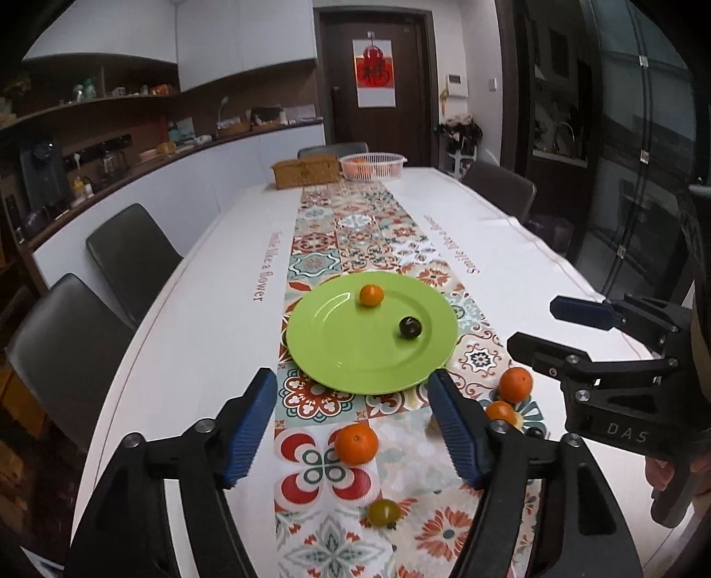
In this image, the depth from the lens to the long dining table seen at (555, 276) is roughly 433 millimeters.
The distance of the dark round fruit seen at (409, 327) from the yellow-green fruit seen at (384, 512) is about 219 millimeters.
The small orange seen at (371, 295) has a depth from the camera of 384 millimeters.
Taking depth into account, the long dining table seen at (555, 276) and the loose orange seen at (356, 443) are 488 millimeters apart.
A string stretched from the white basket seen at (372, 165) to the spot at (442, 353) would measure 848 millimeters.
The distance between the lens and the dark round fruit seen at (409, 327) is 335 millimeters.
